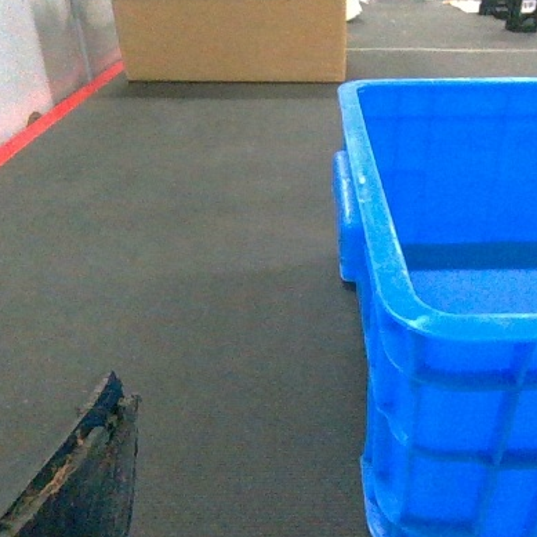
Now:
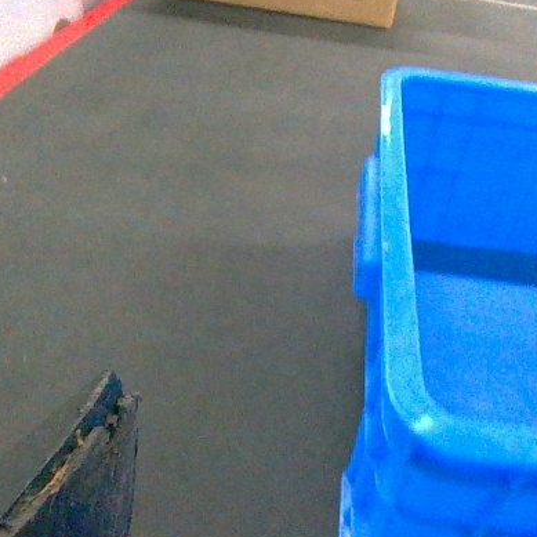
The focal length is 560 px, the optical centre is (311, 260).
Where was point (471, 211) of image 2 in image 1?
[444, 208]
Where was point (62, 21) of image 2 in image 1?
[35, 114]
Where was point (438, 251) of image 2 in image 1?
[419, 253]
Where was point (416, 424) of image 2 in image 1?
[413, 321]
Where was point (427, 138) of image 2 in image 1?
[389, 142]
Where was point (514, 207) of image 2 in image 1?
[483, 198]
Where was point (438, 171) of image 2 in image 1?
[405, 173]
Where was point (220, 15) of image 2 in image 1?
[183, 91]
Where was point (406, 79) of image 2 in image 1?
[361, 87]
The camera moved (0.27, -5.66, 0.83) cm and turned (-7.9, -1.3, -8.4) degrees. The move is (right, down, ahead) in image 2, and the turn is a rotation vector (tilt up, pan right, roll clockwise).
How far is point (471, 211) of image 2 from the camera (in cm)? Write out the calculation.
Match in image 1: (444, 208)
Lens distortion: small
With the camera's turn undone = (444, 208) rotated by (7.9, 1.3, 8.4) degrees = (472, 150)
Shift in y = 150 - 211 = -61 px
Pixels from centre = 150 - 260 = -110 px
Depth = (focal length * move down - pixels from centre * move ahead) / shift = (560 * (-5.66) - (-110) * 0.83) / (-61) = (-3169.6 - (-91.3)) / (-61) = -3078.3 / (-61) = 50.5 cm
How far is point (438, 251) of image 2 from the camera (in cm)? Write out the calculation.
Match in image 1: (419, 253)
Lens distortion: small
With the camera's turn undone = (419, 253) rotated by (7.9, 1.3, 8.4) degrees = (439, 192)
Shift in y = 192 - 251 = -59 px
Pixels from centre = 192 - 260 = -68 px
Depth = (focal length * move down - pixels from centre * move ahead) / shift = (560 * (-5.66) - (-68) * 0.83) / (-59) = (-3169.6 - (-56.44)) / (-59) = -3113.16 / (-59) = 52.8 cm
